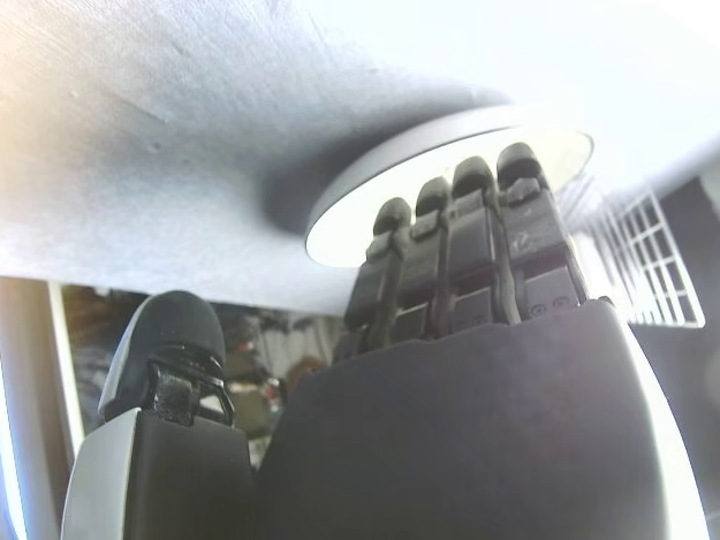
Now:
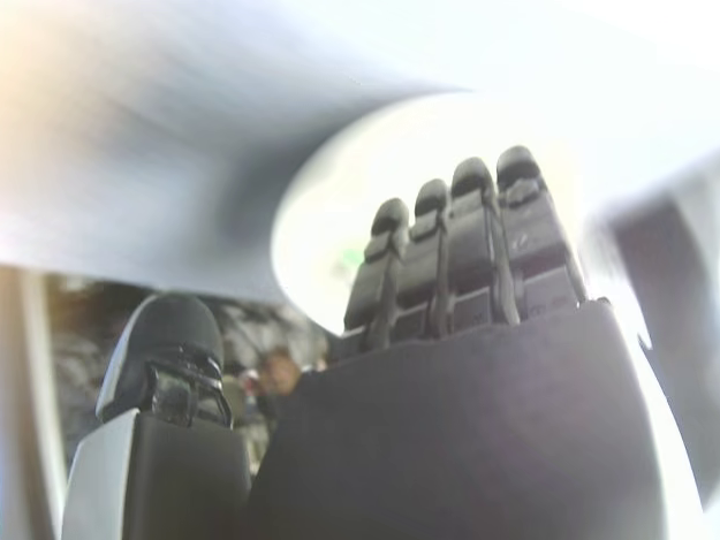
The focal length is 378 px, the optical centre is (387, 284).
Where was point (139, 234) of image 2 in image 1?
[163, 244]
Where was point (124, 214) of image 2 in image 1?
[148, 225]
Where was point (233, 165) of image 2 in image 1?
[257, 170]
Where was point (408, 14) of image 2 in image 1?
out of view
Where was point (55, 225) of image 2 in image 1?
[79, 237]
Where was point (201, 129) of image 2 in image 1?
[225, 133]
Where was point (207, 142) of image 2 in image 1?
[232, 146]
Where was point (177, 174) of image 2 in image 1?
[201, 181]
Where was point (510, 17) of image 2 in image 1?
out of view
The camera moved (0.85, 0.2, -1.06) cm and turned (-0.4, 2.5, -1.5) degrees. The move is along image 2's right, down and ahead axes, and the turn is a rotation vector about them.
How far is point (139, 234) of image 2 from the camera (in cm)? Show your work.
Same point in image 1: (163, 244)
Lens distortion: small
With the camera's turn undone = (163, 244) rotated by (0.4, -2.5, 1.5) degrees = (141, 234)
Shift in x = 141 - 139 = 2 px, too small to triangulate
Depth ~ 23.8 cm
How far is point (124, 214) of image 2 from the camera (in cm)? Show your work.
Same point in image 1: (148, 225)
Lens distortion: small
With the camera's turn undone = (148, 225) rotated by (0.4, -2.5, 1.5) degrees = (126, 214)
Shift in x = 126 - 124 = 2 px, too small to triangulate
Depth ~ 20.9 cm
